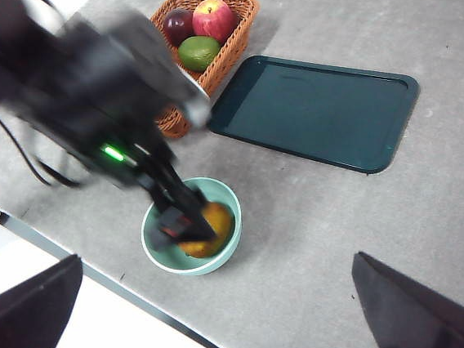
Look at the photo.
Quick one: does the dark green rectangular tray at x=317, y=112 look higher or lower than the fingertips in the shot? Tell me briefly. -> In the shot, the dark green rectangular tray at x=317, y=112 appears higher than the fingertips.
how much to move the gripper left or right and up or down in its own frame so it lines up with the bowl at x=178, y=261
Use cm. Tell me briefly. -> You'd move 4.5 centimeters left and 17.5 centimeters down.
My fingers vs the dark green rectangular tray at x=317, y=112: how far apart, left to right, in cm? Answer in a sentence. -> To line the gripper up with the dark green rectangular tray at x=317, y=112, it needs to move 14.0 centimeters right.
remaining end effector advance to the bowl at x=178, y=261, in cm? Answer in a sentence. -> Projected onto the approach axis, the distance from the fingertips to the bowl at x=178, y=261 comes to 26.0 centimeters.
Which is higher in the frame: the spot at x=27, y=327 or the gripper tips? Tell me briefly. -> The gripper tips are higher in the frame.
